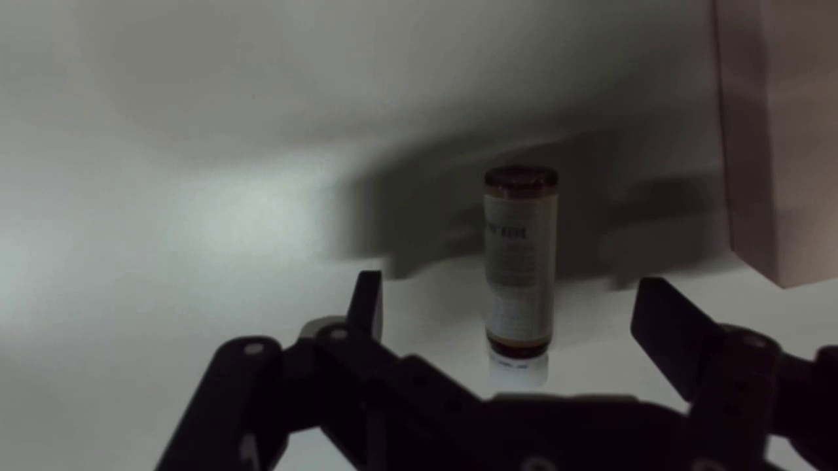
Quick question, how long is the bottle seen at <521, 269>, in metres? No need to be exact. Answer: 0.07 metres
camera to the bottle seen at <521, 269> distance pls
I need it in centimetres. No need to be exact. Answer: 15 centimetres
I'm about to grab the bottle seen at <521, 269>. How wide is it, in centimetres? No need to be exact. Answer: 2 centimetres
